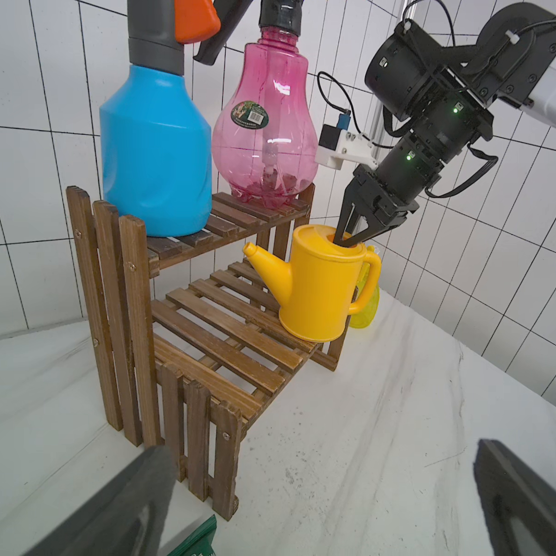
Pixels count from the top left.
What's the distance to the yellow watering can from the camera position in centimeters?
About 35.0 cm.
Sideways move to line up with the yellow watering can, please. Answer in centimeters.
Around 0.7 cm right.
